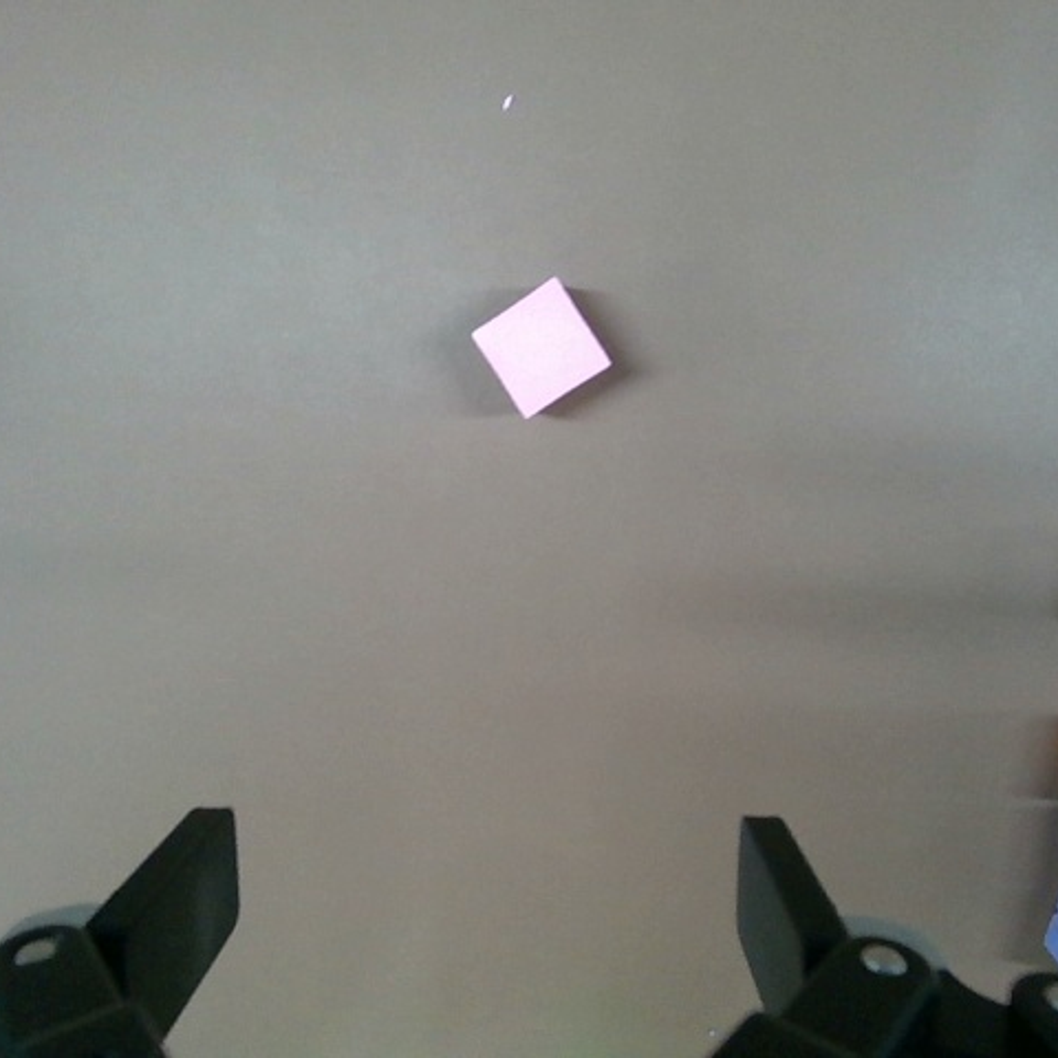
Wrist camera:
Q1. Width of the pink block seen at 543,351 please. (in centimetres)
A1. That'd be about 5.8 centimetres.

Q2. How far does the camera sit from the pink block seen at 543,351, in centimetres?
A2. 50.1 centimetres, roughly.

